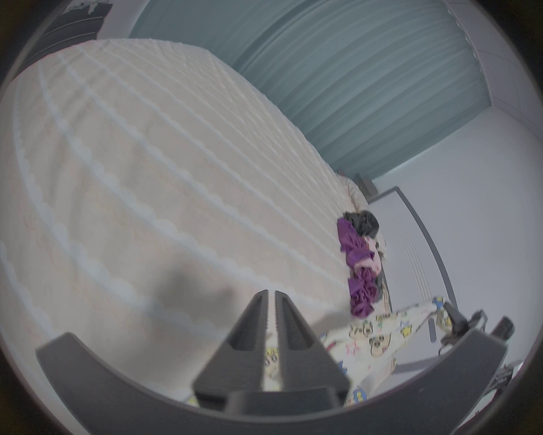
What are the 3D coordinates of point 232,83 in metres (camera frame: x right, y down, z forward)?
(-0.175, -0.606, 0.511)

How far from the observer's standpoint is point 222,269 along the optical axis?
16.3 centimetres

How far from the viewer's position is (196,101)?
275mm

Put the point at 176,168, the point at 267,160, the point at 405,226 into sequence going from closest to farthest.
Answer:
the point at 176,168 < the point at 267,160 < the point at 405,226

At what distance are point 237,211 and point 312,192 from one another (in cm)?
35.7

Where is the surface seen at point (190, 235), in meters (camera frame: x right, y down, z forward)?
(-0.092, 0.020, 0.154)

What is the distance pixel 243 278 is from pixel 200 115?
333mm

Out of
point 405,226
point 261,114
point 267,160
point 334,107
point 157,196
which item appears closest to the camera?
point 157,196

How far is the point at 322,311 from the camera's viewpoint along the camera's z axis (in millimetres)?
253

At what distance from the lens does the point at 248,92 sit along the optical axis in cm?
60.3

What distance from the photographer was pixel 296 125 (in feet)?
3.953

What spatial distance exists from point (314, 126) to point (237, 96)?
96.5 cm

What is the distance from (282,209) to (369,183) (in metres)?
1.611

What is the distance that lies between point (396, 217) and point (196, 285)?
1.469 metres

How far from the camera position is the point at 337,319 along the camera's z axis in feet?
0.909

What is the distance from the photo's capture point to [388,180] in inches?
51.24

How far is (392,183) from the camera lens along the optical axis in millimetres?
1242

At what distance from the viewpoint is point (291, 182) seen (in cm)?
41.5

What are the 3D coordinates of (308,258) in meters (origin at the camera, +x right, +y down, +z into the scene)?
(0.081, 0.089, 0.301)

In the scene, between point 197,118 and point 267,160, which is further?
point 267,160

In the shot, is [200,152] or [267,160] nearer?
[200,152]

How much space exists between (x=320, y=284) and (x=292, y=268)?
0.097 m
